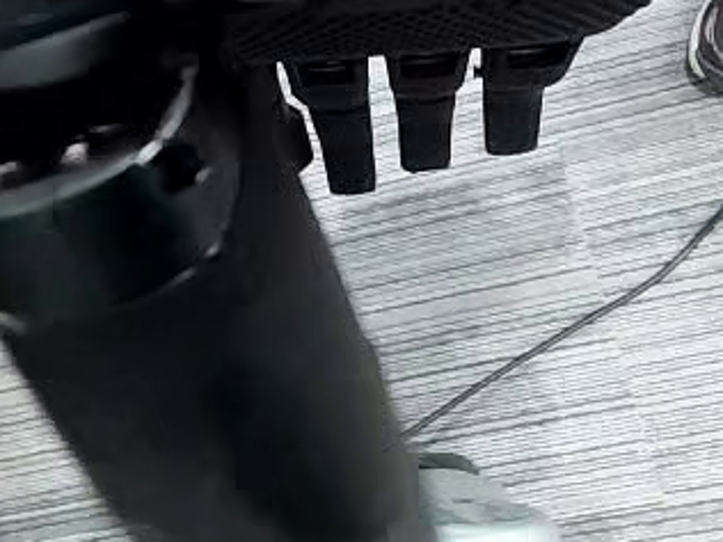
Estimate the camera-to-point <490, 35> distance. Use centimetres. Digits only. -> 7.4
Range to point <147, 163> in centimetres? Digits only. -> 6.7
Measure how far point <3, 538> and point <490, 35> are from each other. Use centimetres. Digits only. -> 67.5
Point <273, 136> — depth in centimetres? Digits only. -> 8.2
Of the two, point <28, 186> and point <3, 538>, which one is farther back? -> point <3, 538>
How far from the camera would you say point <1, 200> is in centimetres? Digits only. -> 6.8
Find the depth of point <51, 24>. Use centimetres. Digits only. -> 6.4
